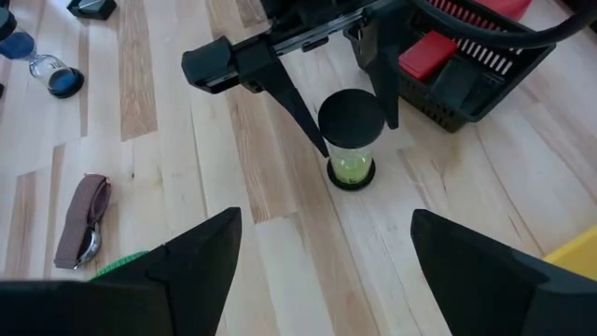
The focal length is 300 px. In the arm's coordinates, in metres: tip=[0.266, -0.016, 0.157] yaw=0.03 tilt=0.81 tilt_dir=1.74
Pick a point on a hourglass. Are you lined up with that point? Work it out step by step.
Hourglass: pixel (352, 153)
Spot straight below the gripper: (338, 274)
Offset right in the picture ≈ 0.015 m
Offset up in the picture ≈ 0.073 m
Picture right, in the arm's axes = (cos(yaw), sin(yaw)) = (cos(0.03), sin(0.03)) = (1.000, 0.030)
Picture up, in the arm's axes = (-sin(yaw), cos(yaw)) = (-0.030, 1.000)
Move = offset right · picture right + offset up · picture up = 0.015 · (1.000, 0.030) + 0.073 · (-0.030, 1.000) = (0.013, 0.073) m
Target = tip + move = (0.266, -0.016) + (0.013, 0.073) = (0.279, 0.057) m
Distance to move = √(0.013² + 0.073²) = 0.074 m
Lined up (within 0.02 m)? 0.074 ≥ 0.02, so no
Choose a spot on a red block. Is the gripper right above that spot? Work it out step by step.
Red block: pixel (433, 51)
Spot straight below the gripper: (338, 274)
Offset right in the picture ≈ 0.112 m
Offset up in the picture ≈ 0.221 m
Picture right, in the arm's axes = (cos(yaw), sin(yaw)) = (cos(0.03), sin(0.03)) = (1.000, 0.030)
Picture up, in the arm's axes = (-sin(yaw), cos(yaw)) = (-0.030, 1.000)
Move = offset right · picture right + offset up · picture up = 0.112 · (1.000, 0.030) + 0.221 · (-0.030, 1.000) = (0.105, 0.224) m
Target = tip + move = (0.266, -0.016) + (0.105, 0.224) = (0.371, 0.208) m
Distance to move = √(0.105² + 0.224²) = 0.247 m
Lined up (within 0.02 m)? 0.247 ≥ 0.02, so no
